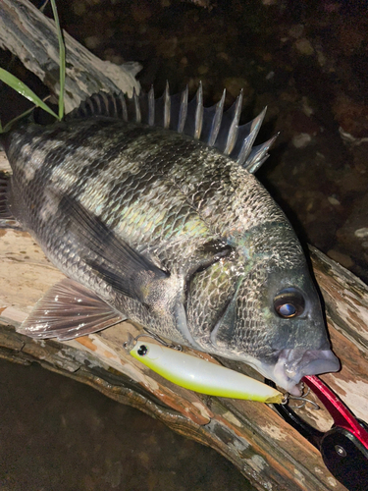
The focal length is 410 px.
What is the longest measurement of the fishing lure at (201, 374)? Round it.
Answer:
4 in
